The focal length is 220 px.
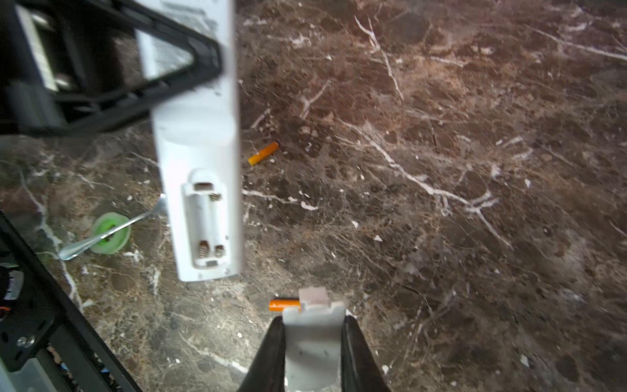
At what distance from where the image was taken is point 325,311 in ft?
0.277

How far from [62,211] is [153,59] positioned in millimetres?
365

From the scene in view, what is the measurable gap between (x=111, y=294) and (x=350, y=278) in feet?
0.959

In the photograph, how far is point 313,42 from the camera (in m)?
0.348

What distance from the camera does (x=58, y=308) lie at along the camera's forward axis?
0.273 metres

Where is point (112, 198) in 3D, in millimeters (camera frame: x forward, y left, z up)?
(317, 288, 6)

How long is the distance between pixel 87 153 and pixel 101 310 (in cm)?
24.5

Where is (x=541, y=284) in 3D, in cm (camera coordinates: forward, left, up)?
(20.1, -21.2, -6.9)

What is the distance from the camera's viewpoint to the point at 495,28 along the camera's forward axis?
29.8 cm

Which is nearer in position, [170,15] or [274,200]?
[170,15]

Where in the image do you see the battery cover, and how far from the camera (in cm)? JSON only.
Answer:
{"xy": [312, 350], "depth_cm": 9.1}

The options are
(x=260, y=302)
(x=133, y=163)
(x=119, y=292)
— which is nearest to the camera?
(x=260, y=302)

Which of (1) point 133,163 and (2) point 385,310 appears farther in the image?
(1) point 133,163

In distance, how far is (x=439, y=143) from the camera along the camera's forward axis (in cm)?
26.0

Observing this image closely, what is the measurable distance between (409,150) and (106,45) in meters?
0.272

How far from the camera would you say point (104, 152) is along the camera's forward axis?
35.0cm

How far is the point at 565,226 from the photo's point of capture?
8.34 inches

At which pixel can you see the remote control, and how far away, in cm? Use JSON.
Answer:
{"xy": [200, 159], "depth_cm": 13.8}

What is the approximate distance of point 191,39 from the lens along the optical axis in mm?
114
